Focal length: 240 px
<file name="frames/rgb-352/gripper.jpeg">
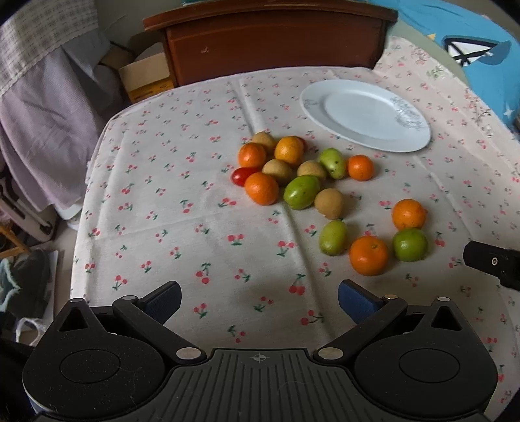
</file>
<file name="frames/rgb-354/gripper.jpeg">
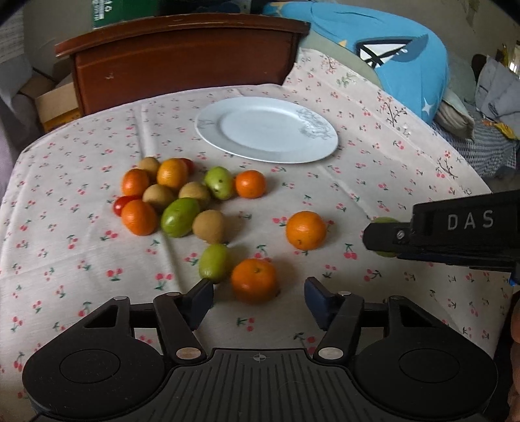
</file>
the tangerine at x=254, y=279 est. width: 0.031 metres.
